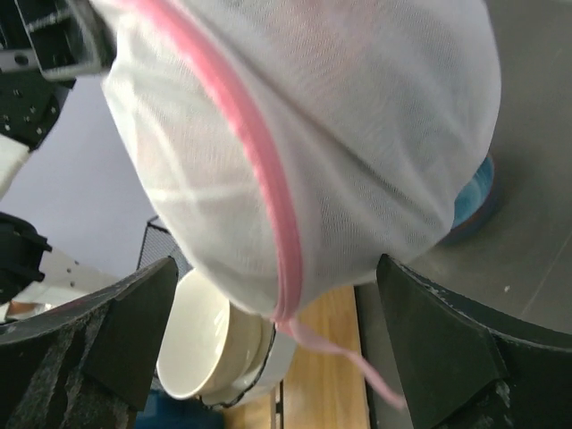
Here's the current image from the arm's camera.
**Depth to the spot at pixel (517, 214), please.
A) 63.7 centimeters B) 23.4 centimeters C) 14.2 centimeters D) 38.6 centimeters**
D

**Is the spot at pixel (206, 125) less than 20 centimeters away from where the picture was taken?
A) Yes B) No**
A

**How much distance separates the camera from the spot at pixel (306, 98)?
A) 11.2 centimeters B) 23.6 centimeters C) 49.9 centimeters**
A

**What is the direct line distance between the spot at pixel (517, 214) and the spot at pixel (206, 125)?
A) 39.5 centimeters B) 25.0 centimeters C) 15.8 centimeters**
A

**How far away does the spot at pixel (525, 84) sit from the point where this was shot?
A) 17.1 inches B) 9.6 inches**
A

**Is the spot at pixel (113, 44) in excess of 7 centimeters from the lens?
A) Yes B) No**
A

